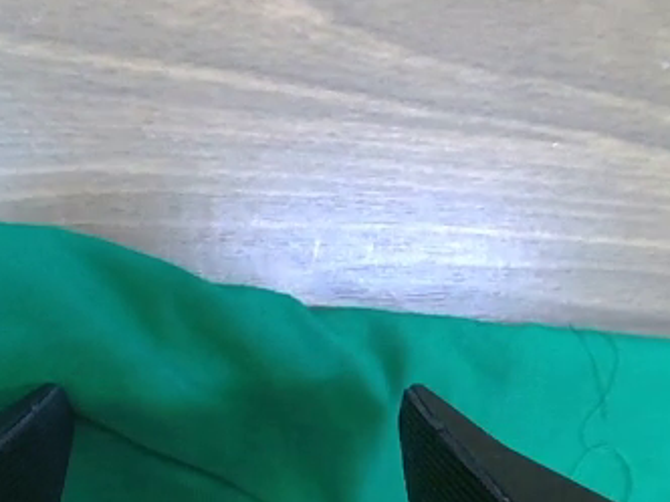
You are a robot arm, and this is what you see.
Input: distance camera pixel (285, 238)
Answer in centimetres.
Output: 17.5
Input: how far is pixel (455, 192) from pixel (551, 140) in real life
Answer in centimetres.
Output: 3.0
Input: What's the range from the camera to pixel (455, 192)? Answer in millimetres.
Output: 191
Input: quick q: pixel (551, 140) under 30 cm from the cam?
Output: yes
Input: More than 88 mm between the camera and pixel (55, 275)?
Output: yes
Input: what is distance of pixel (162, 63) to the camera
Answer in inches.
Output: 6.5
